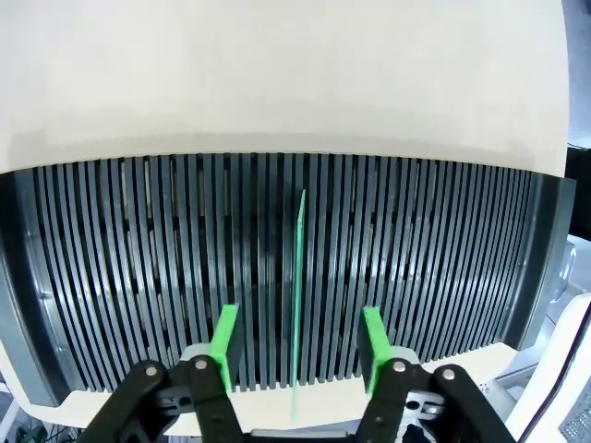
Query: What depth does the camera see point 228,274 at?
Result: It's 21.1 cm away.
Query: What depth does the camera see point 472,283 at?
Result: It's 25.6 cm away.
Query: What depth does the camera see point 58,43 at?
Result: It's 15.7 cm away.
Query: What depth does the camera see point 401,191 at?
Result: It's 21.7 cm away.
Query: What depth does the camera see point 468,409 at?
Result: It's 7.7 cm away.
Query: What depth does the camera see point 371,382 at?
Result: It's 10.2 cm away.
Query: Report the depth value at point 397,47.
Result: The camera is 20.9 cm from point 397,47.
